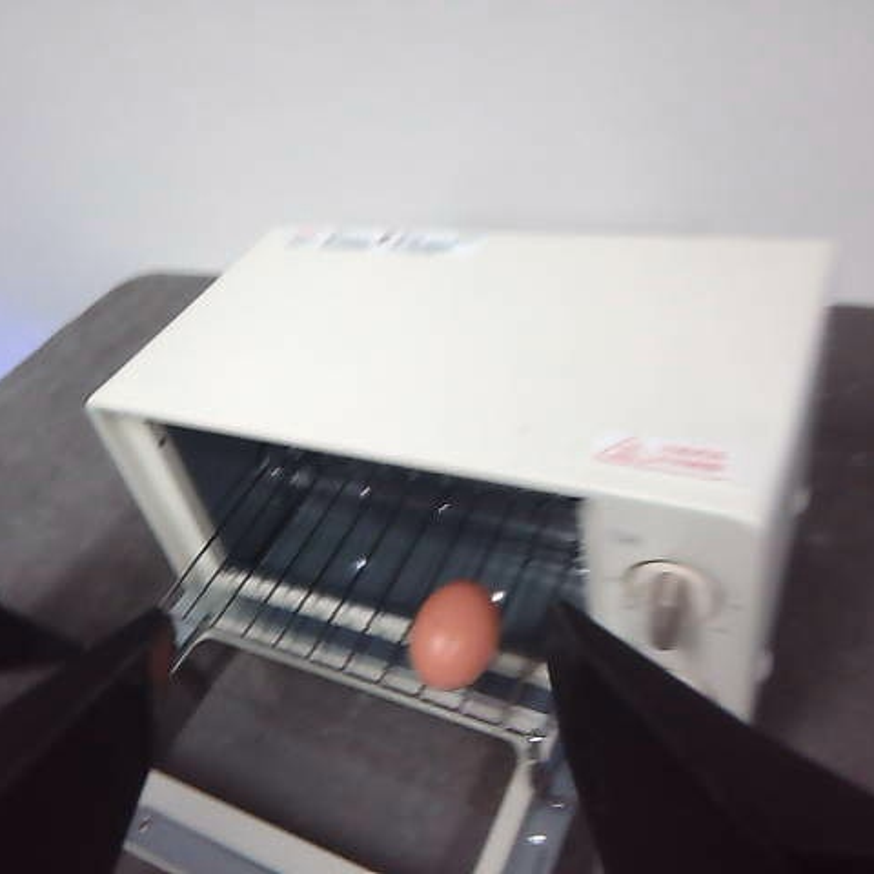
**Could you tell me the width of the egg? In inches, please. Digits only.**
2

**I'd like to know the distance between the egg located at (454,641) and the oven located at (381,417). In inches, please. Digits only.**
5

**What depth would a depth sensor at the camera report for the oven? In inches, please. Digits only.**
16

